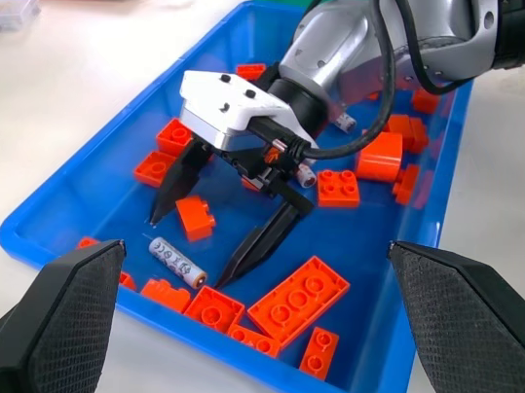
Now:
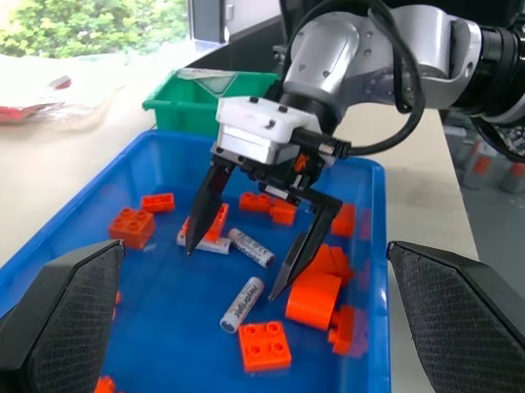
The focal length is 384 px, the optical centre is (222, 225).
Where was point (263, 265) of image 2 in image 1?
[342, 129]
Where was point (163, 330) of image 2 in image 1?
hidden
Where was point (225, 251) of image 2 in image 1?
hidden
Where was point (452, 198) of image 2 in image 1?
out of view
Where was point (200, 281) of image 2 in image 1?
hidden
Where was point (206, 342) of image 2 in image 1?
hidden
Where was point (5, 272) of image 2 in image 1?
[129, 107]
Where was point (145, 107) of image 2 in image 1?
out of view
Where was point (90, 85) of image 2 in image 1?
out of view
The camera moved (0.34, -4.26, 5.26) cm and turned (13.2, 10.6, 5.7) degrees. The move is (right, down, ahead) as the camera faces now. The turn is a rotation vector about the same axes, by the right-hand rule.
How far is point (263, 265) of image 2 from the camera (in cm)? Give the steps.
Same point in image 1: (342, 129)
Lens distortion: small
With the camera's turn undone = (342, 129) rotated by (-13.2, -10.6, -5.7) degrees = (260, 214)
Shift in y = 214 - 265 = -51 px
Pixels from centre = 214 - 225 = -11 px
Depth = (focal length * move down - pixels from centre * move ahead) / shift = (384 * (-4.26) - (-11) * 5.26) / (-51) = (-1635.84 - (-57.86)) / (-51) = -1577.98 / (-51) = 30.9 cm
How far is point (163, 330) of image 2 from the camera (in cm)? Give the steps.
Same point in image 1: hidden, so can't triangulate
Depth ~ 26.5 cm
